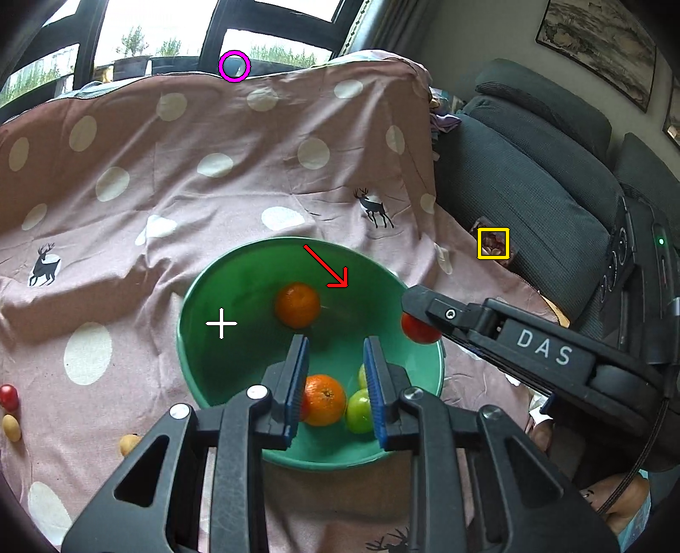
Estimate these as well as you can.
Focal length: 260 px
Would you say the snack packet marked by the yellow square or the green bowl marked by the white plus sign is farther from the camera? The snack packet
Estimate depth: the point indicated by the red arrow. Approx. 27.5 cm
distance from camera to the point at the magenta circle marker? Approx. 83.0 cm
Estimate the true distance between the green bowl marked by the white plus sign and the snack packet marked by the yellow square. Approx. 55.9 cm
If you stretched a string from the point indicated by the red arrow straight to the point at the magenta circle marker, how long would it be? Approx. 123.6 cm
